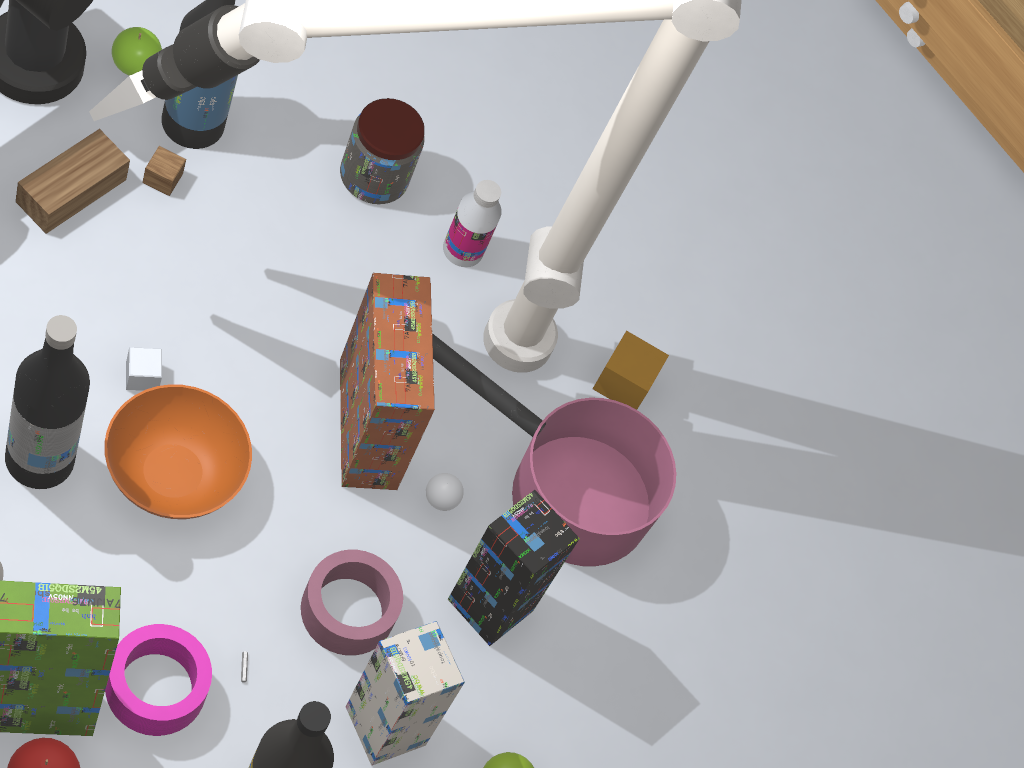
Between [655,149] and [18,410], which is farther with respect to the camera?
[655,149]

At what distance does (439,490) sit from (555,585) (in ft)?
0.561

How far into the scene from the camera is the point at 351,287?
2.955m

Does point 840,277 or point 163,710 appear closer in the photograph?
point 163,710

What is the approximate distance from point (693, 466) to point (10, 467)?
0.789 metres

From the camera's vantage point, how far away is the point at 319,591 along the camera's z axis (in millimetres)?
2716

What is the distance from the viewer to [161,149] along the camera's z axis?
2.938 metres

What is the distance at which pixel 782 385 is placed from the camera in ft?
9.954

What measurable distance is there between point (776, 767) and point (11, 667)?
2.856ft

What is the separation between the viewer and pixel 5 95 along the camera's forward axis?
2.958m

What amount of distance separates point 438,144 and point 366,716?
77.1 cm

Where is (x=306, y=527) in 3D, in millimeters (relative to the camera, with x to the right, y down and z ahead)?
(-229, 160, 2801)

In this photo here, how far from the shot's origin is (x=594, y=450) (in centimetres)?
292.7

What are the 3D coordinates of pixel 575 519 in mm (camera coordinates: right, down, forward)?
(73, 155, 2880)

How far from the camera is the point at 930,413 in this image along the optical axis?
3.066 metres

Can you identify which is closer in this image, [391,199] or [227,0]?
[227,0]

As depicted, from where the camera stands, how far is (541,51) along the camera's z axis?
3.178 m
